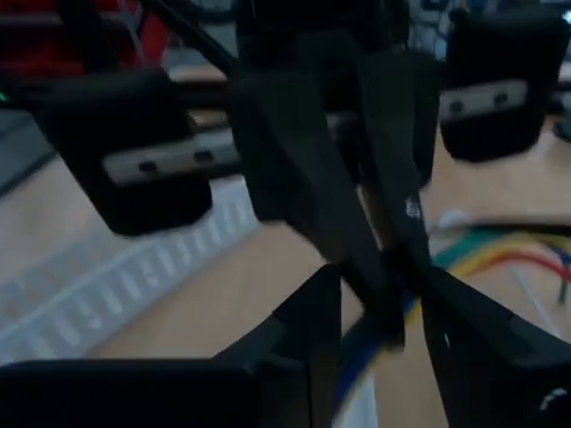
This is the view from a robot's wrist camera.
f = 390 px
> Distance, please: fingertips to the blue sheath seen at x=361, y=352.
Roughly 2.1 centimetres
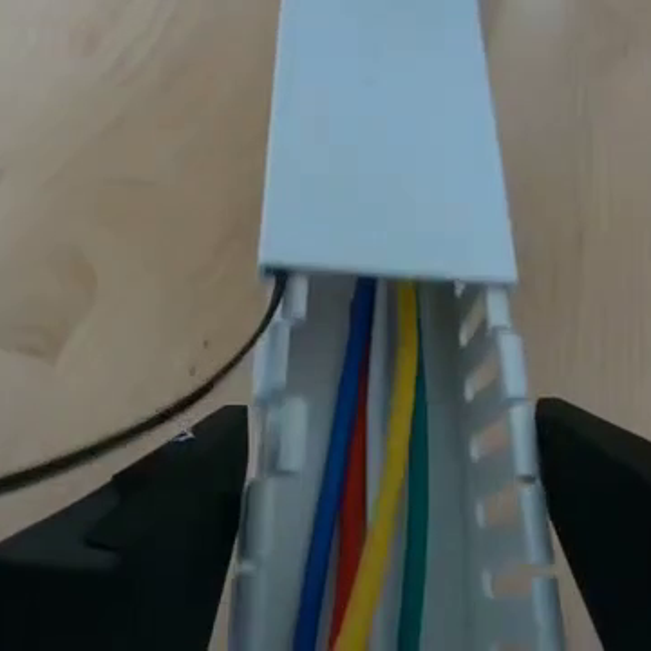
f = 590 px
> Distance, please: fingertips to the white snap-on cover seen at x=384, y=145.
Roughly 5.5 centimetres
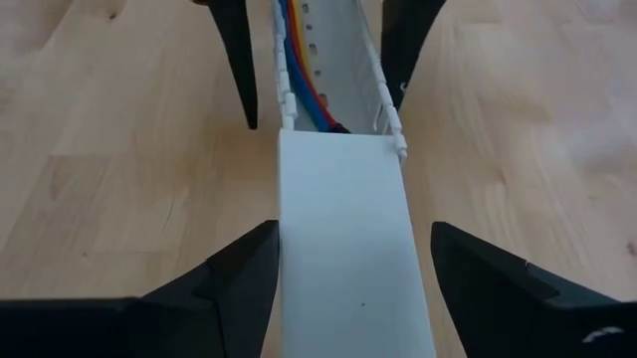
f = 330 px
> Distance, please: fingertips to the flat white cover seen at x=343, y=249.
Roughly 0.7 centimetres
